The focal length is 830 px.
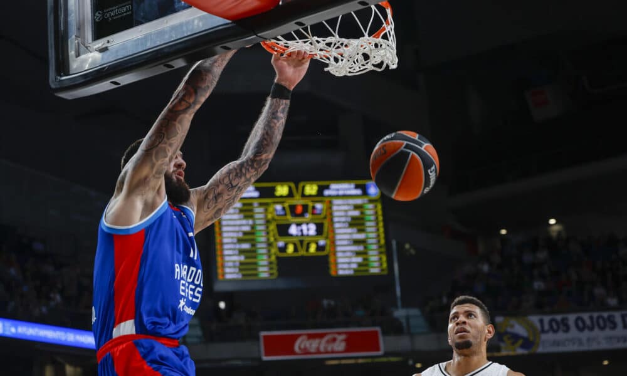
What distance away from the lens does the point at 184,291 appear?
3104 millimetres

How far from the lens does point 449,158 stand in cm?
2277

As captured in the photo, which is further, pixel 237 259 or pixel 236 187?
pixel 237 259

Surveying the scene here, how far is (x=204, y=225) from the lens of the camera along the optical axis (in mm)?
3670

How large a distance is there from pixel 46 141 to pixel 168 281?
52.0 ft

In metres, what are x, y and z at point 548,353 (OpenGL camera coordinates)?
(4.47, -3.16, -15.86)

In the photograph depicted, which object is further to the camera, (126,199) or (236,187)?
(236,187)

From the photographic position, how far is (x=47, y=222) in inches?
704

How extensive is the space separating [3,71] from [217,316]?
21.7ft

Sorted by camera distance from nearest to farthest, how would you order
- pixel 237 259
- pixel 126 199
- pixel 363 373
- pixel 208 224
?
pixel 126 199 → pixel 208 224 → pixel 237 259 → pixel 363 373

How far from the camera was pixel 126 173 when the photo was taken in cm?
300

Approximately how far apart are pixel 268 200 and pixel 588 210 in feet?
39.4

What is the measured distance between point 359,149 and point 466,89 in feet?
16.2

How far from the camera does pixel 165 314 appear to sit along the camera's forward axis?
3002 mm

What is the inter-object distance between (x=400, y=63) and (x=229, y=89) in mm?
5385

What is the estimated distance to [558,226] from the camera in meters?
23.5

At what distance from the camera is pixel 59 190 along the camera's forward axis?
18.3 meters

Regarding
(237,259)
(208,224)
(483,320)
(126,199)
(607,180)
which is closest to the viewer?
(126,199)

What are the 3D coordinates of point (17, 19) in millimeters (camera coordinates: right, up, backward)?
(-5219, 2977, -14664)

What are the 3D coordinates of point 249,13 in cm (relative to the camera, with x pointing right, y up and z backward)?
(-22, 61, -293)

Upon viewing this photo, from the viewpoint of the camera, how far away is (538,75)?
22047 mm

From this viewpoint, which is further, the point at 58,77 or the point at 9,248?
the point at 9,248

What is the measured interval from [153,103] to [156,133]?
14.7 m
